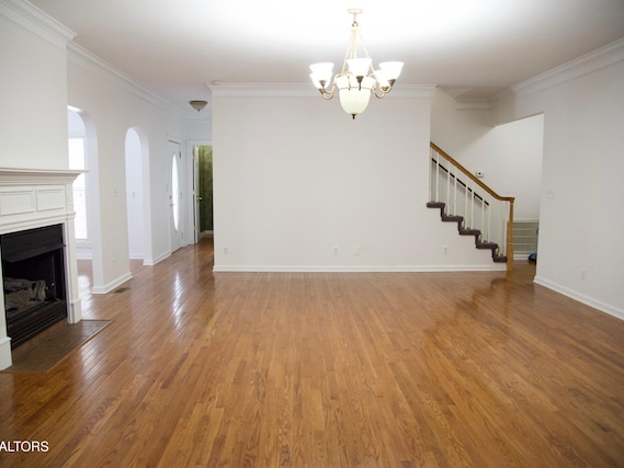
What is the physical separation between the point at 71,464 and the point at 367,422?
1.56 metres

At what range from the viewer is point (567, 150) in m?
5.48

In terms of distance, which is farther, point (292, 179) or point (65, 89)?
point (292, 179)

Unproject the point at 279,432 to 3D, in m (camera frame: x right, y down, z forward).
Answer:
(-0.18, 1.10, 2.46)

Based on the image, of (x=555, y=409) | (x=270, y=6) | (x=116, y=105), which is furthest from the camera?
(x=116, y=105)

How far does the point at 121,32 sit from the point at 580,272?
553cm

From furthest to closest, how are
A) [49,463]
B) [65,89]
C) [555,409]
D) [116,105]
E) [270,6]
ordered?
[116,105] > [65,89] > [270,6] > [555,409] > [49,463]

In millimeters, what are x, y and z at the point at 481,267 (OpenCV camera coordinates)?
(2602, 520, 6864)

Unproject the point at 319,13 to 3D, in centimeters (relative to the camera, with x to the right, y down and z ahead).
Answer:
(6, -179, 361)

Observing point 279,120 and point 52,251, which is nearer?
point 52,251

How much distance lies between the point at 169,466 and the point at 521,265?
6623mm

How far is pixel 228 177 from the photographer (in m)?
6.58

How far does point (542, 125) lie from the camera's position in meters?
8.00

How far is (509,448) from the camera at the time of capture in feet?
7.67

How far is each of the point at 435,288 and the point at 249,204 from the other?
2.92 metres

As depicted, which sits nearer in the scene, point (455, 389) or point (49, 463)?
point (49, 463)

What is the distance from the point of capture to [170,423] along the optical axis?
252 centimetres

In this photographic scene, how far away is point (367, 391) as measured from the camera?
2940 mm

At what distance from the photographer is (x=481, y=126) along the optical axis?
7.84 meters

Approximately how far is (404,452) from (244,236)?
4756 millimetres

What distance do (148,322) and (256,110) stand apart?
356cm

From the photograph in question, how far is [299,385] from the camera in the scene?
3.02 meters

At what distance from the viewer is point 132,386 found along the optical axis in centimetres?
296
